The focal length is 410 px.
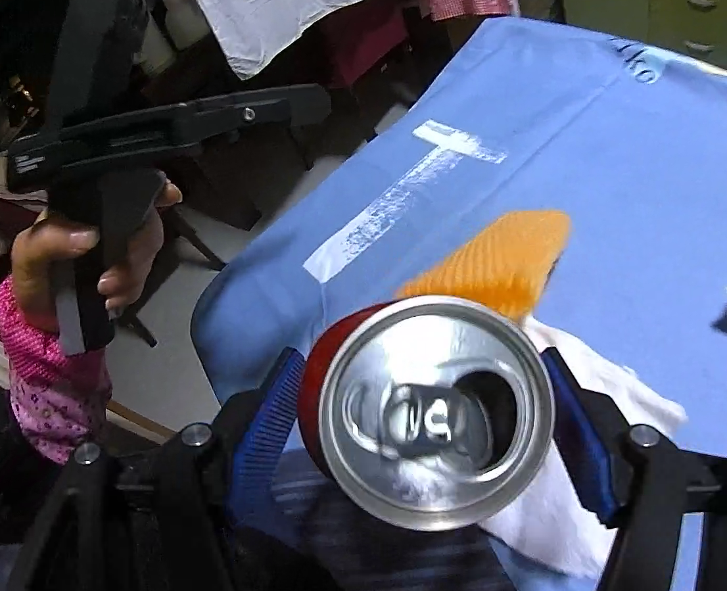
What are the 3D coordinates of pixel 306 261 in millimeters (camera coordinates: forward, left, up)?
(361, 51, 30)

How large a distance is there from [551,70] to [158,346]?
1663mm

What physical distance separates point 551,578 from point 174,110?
277mm

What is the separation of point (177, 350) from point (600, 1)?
2.286m

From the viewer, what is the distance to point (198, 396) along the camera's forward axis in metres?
1.331

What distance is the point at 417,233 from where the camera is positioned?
326mm

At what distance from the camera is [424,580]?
185 mm

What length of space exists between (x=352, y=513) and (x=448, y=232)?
0.220 m

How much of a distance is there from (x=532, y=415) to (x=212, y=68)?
155.2 centimetres

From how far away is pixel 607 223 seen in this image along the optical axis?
0.838ft

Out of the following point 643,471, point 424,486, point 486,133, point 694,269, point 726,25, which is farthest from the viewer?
point 726,25

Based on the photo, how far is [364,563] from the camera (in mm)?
202

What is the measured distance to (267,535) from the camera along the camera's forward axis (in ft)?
0.747

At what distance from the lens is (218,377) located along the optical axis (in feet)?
1.078

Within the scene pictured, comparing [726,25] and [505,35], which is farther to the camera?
[726,25]

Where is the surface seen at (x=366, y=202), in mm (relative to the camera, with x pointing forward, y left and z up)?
(372, -2, 87)

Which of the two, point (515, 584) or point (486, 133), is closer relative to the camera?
point (515, 584)

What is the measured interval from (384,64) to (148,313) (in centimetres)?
146.5

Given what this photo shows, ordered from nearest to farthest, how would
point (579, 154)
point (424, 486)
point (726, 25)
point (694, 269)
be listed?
point (424, 486) < point (694, 269) < point (579, 154) < point (726, 25)

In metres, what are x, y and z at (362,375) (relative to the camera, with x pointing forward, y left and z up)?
(0.097, 0.000, -0.019)

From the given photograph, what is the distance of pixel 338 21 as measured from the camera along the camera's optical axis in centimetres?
104.5

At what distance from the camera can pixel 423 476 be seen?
8.9 centimetres

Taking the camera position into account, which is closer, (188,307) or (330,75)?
(330,75)
